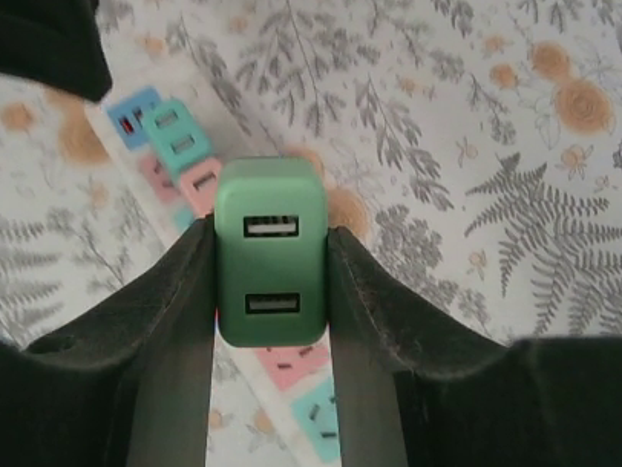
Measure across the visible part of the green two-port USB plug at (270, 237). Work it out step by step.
Physical span ≈ 4.5 cm
Edges: (270, 156), (270, 346)
Span in the image = 346 - 156 = 190 px
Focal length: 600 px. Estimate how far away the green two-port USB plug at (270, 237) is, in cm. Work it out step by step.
Distance from the camera = focal length · physical span / span in the image = 600 · 4.5 / 190 = 14.2 cm
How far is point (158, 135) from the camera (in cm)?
32.7
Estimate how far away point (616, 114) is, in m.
0.42
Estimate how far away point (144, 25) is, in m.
0.44
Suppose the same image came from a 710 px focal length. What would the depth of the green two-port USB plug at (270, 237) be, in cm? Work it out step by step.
Distance from the camera = focal length · physical span / span in the image = 710 · 4.5 / 190 = 16.8 cm
